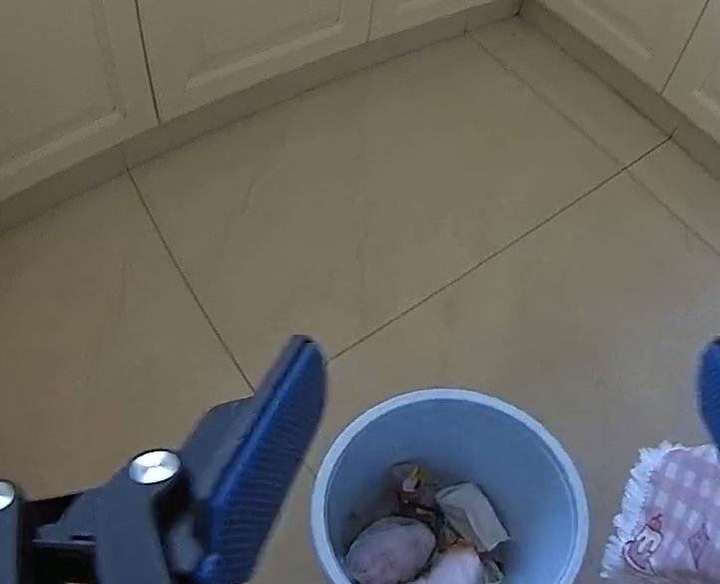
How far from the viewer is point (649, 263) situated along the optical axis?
0.975m

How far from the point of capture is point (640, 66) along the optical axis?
3.613 ft

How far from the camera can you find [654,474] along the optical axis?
1.387 feet

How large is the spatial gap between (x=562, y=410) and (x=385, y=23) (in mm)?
770

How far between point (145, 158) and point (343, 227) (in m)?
0.379

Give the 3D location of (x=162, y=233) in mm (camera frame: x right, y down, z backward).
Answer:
(-323, -82, -963)

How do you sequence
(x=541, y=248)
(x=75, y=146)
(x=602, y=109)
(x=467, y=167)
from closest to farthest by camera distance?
(x=75, y=146), (x=541, y=248), (x=467, y=167), (x=602, y=109)

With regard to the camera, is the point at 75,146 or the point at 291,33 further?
the point at 291,33

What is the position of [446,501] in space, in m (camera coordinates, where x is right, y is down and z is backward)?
(0.093, 0.258, -0.720)

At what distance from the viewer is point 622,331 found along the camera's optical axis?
0.910 m

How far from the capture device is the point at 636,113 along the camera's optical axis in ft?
3.844

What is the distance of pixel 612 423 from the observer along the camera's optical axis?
0.830 m

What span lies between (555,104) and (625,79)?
0.170 m

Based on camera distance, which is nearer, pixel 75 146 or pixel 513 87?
pixel 75 146

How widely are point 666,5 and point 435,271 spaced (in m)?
0.674

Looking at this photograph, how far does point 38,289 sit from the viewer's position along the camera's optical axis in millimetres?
899

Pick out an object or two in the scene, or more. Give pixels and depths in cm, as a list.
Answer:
- pale beige tiled floor (412, 216): 100.8 cm
- round light-blue plastic trash bin (556, 470): 54.5 cm

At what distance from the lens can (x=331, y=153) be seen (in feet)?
3.495
